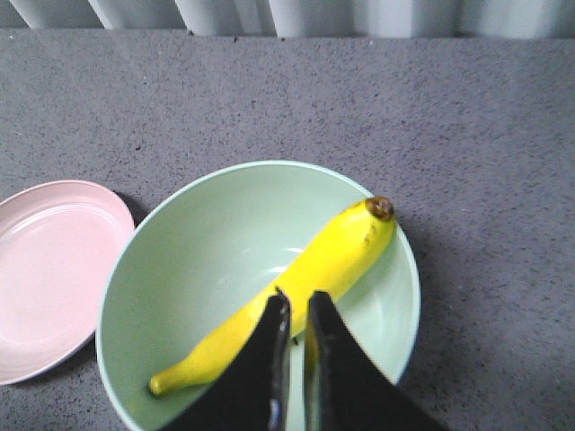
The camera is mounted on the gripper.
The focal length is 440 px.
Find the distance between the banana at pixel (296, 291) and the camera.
28.7 cm
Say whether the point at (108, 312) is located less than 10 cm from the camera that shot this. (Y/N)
N
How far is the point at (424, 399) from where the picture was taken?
29.8 cm
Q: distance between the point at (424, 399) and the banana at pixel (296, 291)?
11.4 cm
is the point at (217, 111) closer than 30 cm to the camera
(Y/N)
N
